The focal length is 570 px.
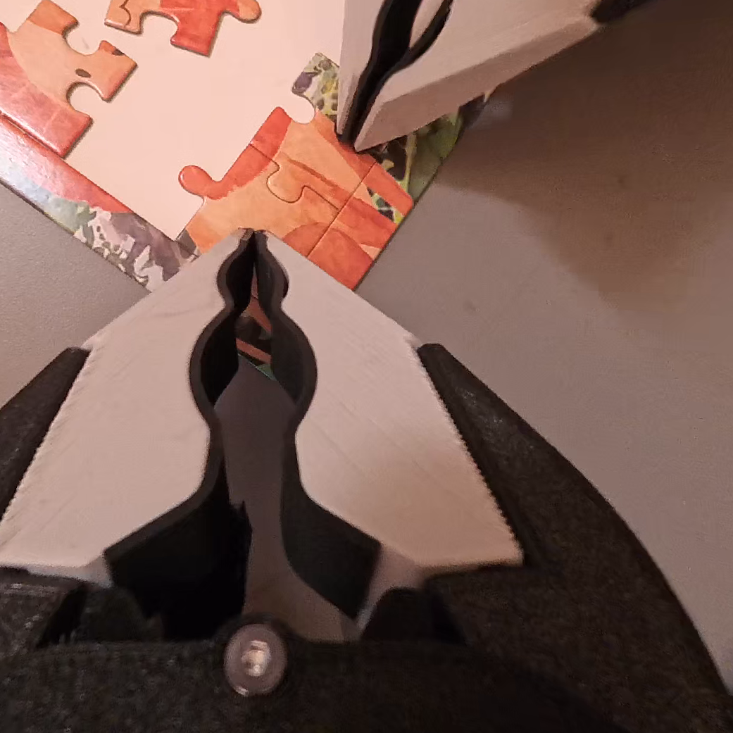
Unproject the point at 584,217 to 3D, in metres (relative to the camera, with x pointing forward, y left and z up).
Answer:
(0.173, -0.061, 0.045)

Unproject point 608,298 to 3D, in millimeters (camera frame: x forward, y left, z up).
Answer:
(176, -66, 22)

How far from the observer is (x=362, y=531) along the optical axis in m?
0.071

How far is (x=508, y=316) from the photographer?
169 millimetres

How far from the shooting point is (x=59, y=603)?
0.192ft

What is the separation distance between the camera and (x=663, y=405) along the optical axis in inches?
7.14

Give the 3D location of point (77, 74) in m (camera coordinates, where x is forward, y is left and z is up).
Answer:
(0.135, 0.079, 0.081)

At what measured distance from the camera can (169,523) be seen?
6.7 cm

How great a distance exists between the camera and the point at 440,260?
164mm

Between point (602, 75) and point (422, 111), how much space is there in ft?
0.243

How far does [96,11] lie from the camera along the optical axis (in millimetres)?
136

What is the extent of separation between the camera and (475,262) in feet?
0.546

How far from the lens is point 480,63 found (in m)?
0.115
